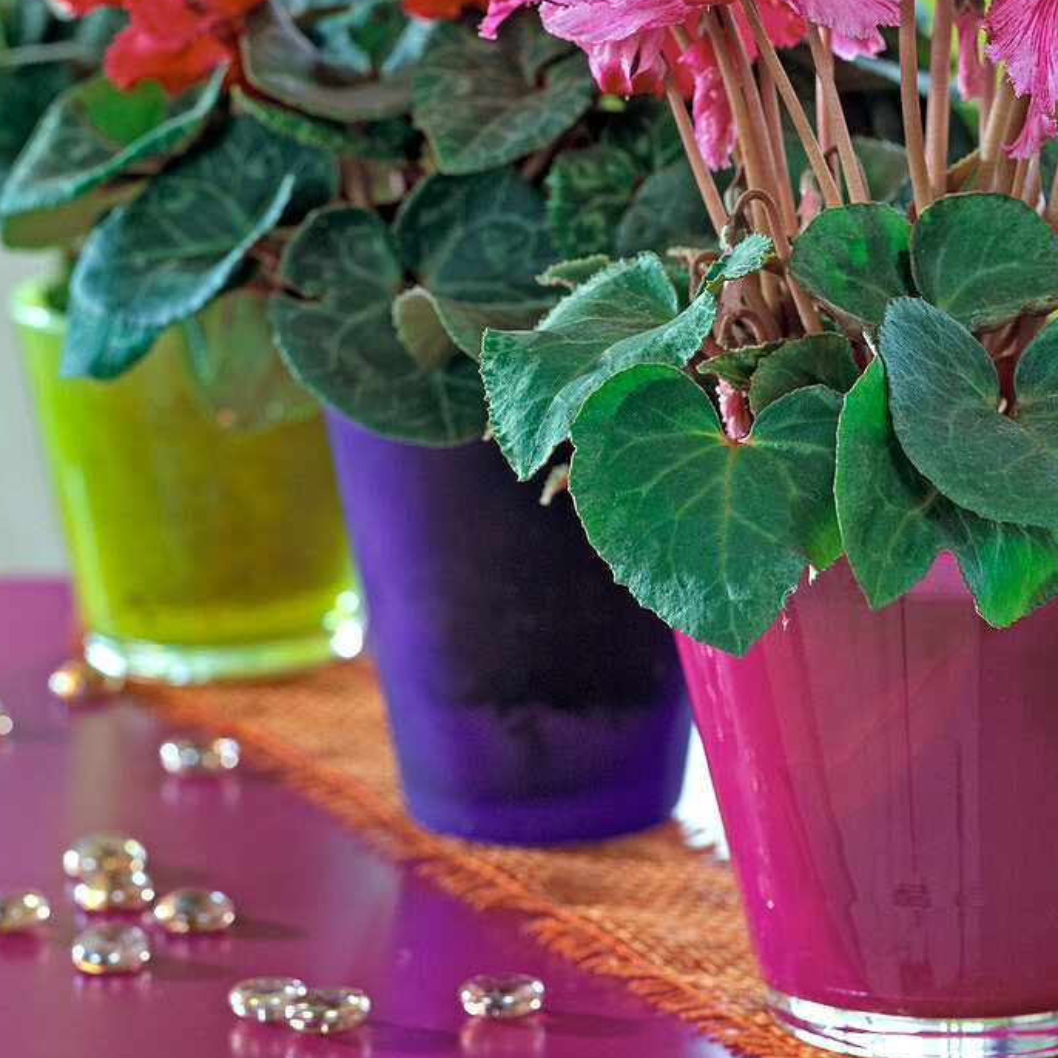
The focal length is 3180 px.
1. How far from the camera would you say the pot base near (961,1034) is? No need to be exact.
It's roughly 76 cm from the lens.
2. which one closer to camera, the flower stem near (943,42) or the yellow-green glass pot near (187,522)?
The flower stem sits closer.
3. Which one is more distant from the lens: the surface at (353,377) or the purple glass pot near (943,822)?
The surface at (353,377).
4. Could you figure out which of the surface at (614,420) and the surface at (202,179) is farther away?
I think the surface at (202,179).
5. Distance between the purple glass pot near (943,822) and the flower stem near (943,42) please
No need to be exact.
That's roughly 19 cm.
6. So how far away from us is the surface at (936,272) in this picture? No need to be exact.
Approximately 75 cm.
7. Please give distance of the pot base near (961,1034) from the yellow-green glass pot near (187,522). No need to be exact.
roughly 45 cm
